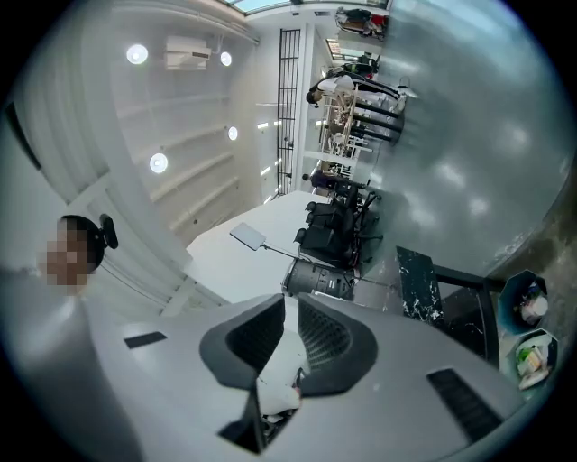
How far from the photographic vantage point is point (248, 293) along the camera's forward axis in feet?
6.108

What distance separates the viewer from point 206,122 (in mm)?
4225

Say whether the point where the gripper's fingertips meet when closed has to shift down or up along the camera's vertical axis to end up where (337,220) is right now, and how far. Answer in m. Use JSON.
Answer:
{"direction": "up", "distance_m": 0.186}

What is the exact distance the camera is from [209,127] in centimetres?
446.0

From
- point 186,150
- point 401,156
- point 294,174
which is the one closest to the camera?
point 401,156

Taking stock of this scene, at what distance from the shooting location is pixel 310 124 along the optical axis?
16.330 ft

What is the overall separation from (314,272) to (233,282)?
51.03 inches

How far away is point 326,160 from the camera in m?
5.474

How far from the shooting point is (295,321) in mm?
1452

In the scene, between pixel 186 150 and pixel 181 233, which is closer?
pixel 186 150

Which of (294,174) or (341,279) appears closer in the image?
(341,279)

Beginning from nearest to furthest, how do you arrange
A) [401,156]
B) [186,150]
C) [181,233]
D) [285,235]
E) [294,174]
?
[401,156] < [285,235] < [186,150] < [181,233] < [294,174]

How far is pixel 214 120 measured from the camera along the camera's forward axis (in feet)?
14.602

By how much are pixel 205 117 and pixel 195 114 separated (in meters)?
0.488

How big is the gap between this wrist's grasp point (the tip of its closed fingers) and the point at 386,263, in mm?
428

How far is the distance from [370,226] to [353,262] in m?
0.664

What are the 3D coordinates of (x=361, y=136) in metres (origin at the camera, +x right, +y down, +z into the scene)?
(2.540, -3.261, 4.038)

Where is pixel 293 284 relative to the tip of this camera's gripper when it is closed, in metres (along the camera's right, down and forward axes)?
(0.046, 0.735, 1.724)

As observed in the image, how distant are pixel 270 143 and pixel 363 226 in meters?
6.132

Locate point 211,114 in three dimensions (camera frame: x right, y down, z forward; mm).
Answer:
(-3243, -4670, 4182)

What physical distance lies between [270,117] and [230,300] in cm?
706.4

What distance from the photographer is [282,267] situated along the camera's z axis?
7.428 feet

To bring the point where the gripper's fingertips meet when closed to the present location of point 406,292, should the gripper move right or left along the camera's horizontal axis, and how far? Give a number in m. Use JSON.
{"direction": "right", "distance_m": 0.291}

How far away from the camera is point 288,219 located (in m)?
3.514

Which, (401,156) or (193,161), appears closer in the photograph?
(401,156)

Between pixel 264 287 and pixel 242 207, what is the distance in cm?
703.8

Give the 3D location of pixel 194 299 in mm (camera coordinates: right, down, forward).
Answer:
(-1926, 1420, 2234)
